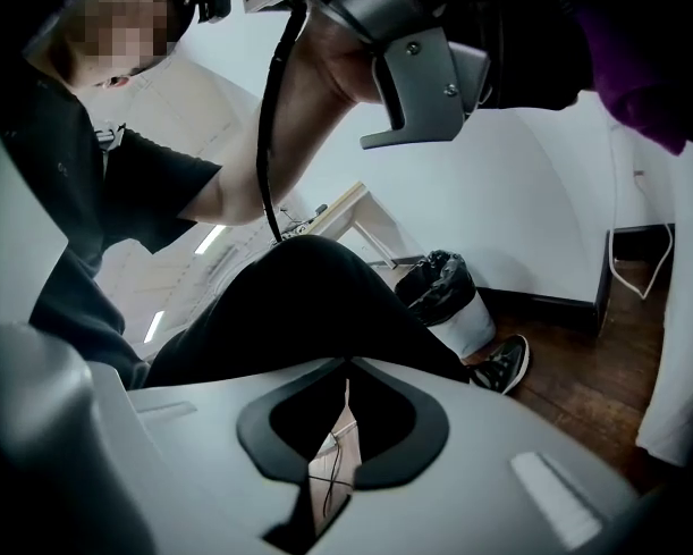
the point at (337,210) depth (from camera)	931 mm
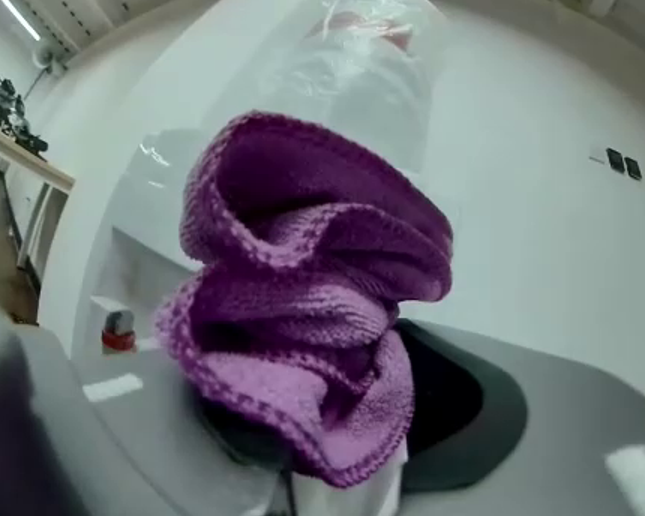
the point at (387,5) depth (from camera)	179 mm
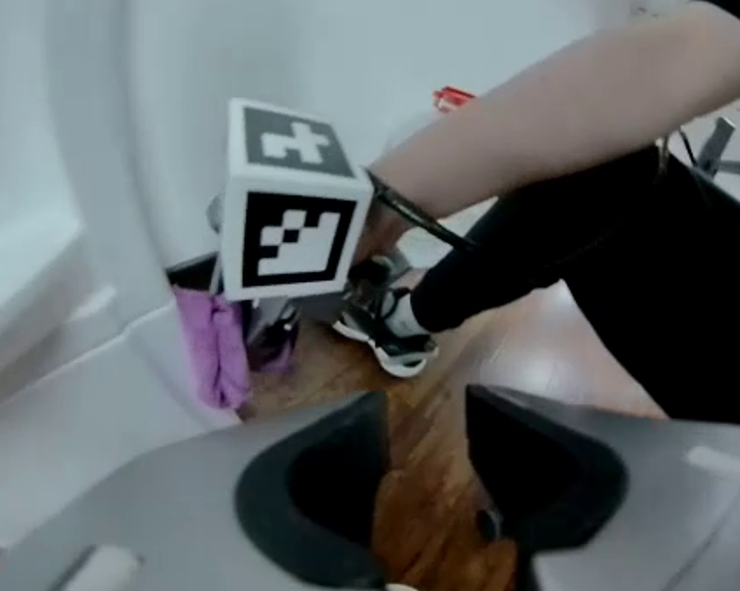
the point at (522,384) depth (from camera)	518 mm
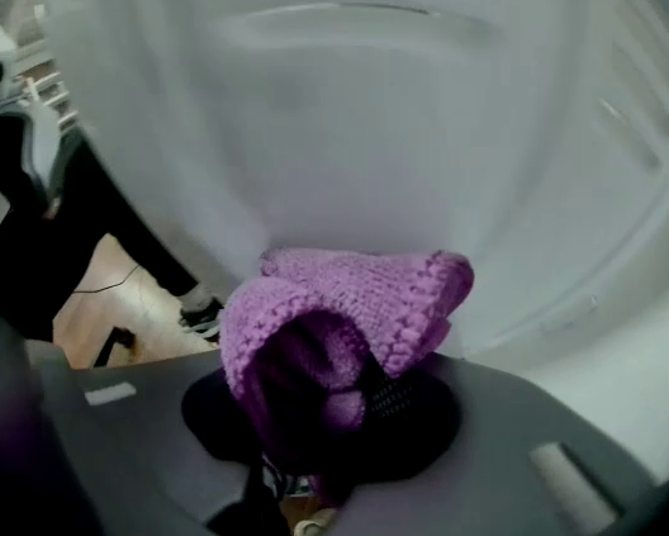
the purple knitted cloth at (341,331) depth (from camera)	86 mm
